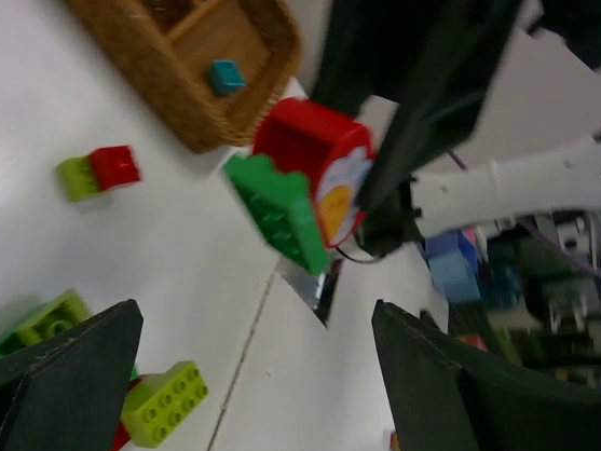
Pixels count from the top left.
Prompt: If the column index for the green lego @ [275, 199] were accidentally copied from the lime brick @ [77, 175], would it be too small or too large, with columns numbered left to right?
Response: Too small.

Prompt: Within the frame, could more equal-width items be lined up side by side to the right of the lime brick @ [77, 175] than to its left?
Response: Yes.

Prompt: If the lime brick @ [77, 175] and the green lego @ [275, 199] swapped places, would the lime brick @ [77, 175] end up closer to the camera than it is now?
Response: Yes.

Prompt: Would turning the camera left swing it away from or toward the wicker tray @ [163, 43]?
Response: Toward.

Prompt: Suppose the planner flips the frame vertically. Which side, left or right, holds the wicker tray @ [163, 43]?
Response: Left.

